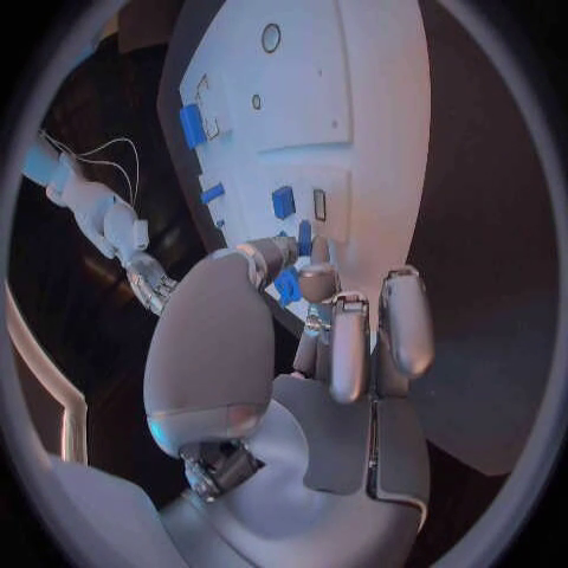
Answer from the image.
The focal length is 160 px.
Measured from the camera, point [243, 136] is one hundred fifty-five millimetres away.
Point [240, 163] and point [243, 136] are thirty-five millimetres apart.
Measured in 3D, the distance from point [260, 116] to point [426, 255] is one hundred seventy-five millimetres.
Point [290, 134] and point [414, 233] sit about one hundred eighteen millimetres from each other.
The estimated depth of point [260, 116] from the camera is one hundred twenty-one millimetres.
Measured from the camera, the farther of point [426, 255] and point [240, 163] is point [240, 163].
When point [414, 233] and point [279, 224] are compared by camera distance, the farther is point [279, 224].
